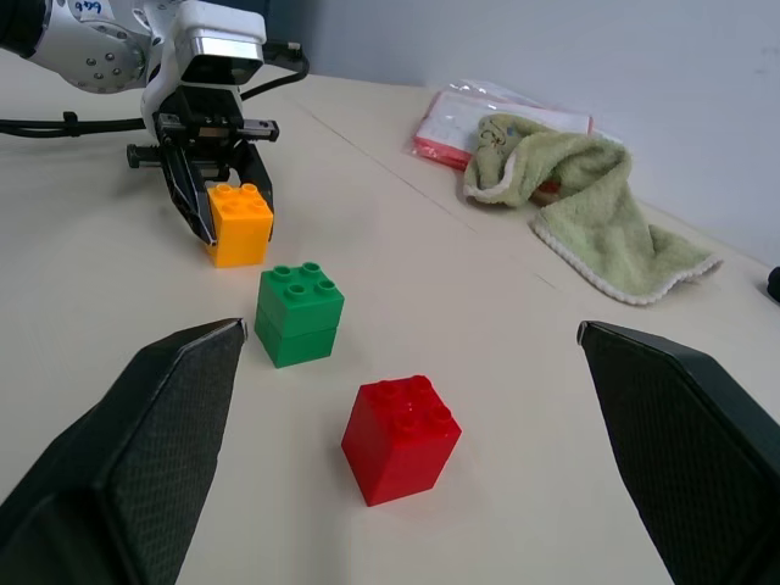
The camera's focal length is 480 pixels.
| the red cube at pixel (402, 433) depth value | 177 mm. |
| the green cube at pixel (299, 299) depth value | 224 mm. |
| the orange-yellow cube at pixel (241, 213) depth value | 276 mm. |
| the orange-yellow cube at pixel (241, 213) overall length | 46 mm. |
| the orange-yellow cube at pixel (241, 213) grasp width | 32 mm. |
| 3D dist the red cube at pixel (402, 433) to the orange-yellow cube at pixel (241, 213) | 164 mm. |
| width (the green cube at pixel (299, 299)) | 43 mm. |
